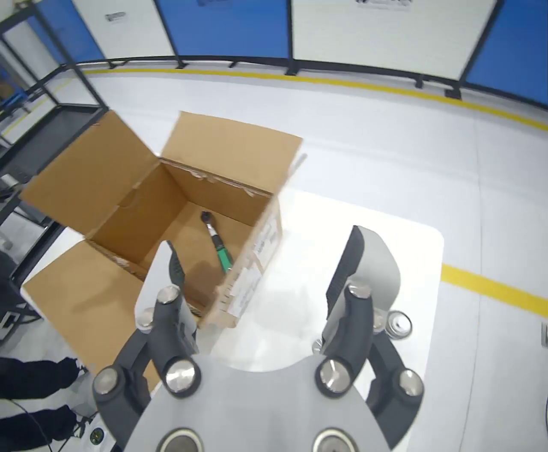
[request] I'm trying to figure out how much farther back pixel x=312, y=132 is than the wrench seen at x=216, y=244. Any idea? Report lengths in centimeters.
[reply] Pixel x=312, y=132 is 110.6 centimeters farther back.
[request] is the camera less than 20 centimeters away from the socket seen at x=398, y=324
[reply] no
[request] how far apart the socket seen at x=398, y=324 and pixel x=195, y=25
Report lengths in centimeters.
[reply] roughly 304.4 centimeters
[request] In terms of distance to the camera, which is greater: the box seen at x=107, y=170 or pixel x=409, y=215?
[reply] I'd go with pixel x=409, y=215.
[request] What's the depth of pixel x=227, y=434 in this frame? Report lengths in centimeters.
[reply] It's about 4.7 centimeters away.
[request] depth of pixel x=313, y=266
Report lengths in centimeters.
[reply] Approximately 45.3 centimeters.
[request] What distance separates pixel x=195, y=25 from the camera? Report lengths in centimeters.
[reply] Its depth is about 206.8 centimeters.
[request] Say the depth of pixel x=335, y=205. Report lengths in centimeters.
[reply] Depth: 51.7 centimeters.
